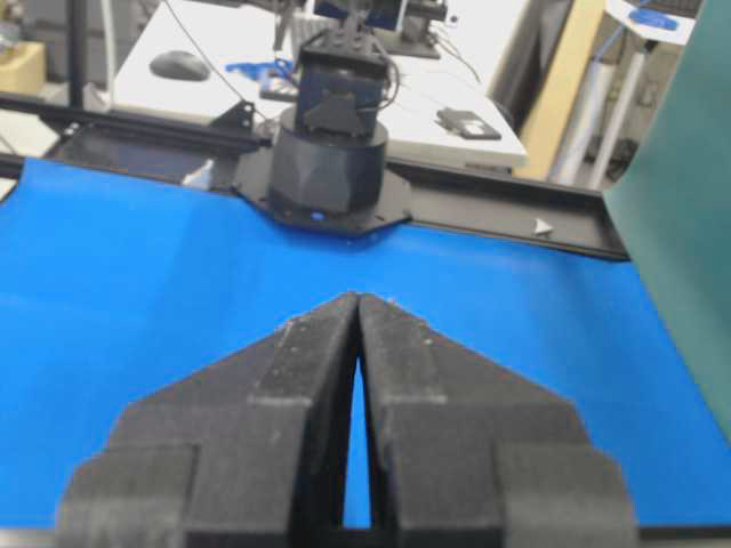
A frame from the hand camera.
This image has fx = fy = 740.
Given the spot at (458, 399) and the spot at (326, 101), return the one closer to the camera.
Out of the spot at (458, 399) and the spot at (326, 101), closest to the camera is the spot at (458, 399).
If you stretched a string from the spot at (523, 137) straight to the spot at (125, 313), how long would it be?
In the real scene, the spot at (523, 137) and the spot at (125, 313) are separated by 2004mm, point to point.
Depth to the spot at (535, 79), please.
The z-distance from the camera to the spot at (535, 79) is 2292mm.
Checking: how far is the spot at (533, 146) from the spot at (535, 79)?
The real-world distance between the spot at (533, 146) and the spot at (535, 79) is approximately 220mm.
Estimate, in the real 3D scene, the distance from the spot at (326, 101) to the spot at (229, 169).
Going straight from the spot at (326, 101) to the spot at (229, 169) covers 161mm.
